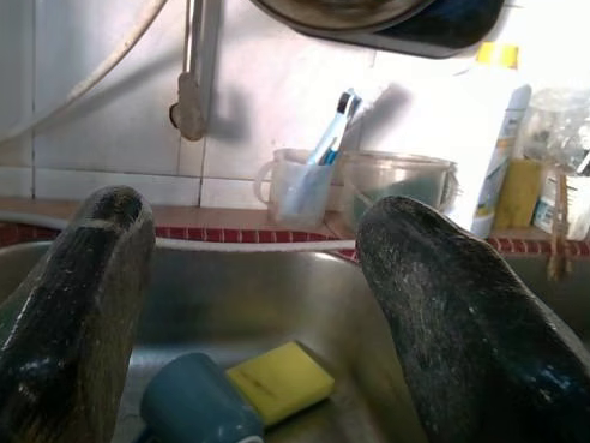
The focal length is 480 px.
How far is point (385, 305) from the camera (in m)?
0.095
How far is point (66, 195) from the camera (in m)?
0.545
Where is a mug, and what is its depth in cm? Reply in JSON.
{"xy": [199, 420], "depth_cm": 39.5}
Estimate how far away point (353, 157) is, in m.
0.522
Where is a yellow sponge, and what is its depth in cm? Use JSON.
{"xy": [282, 382], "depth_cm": 48.8}
